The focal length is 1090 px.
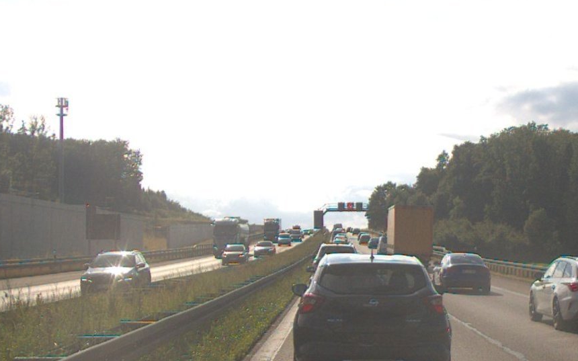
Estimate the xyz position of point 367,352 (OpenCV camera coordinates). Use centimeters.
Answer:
(81, 170, 1119)

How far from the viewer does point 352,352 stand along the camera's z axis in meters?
11.2

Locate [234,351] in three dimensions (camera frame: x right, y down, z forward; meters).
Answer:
(-0.74, 2.24, 14.95)

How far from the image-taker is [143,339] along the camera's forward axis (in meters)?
10.9

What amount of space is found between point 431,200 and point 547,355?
54.5m

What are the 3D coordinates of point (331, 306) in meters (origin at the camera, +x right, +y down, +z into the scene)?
(0.45, 1.27, 11.42)

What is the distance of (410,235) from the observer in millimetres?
70306

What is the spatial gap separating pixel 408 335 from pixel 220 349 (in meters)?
3.58

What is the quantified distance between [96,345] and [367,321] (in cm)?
303

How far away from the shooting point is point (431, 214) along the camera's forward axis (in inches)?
2754

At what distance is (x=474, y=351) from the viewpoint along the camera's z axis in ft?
54.4

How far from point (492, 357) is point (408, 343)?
467 cm

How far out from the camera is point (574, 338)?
19180mm

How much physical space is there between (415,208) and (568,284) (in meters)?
48.9

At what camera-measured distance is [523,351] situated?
16753mm

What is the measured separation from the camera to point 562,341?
1844 centimetres

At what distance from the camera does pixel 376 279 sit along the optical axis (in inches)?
447
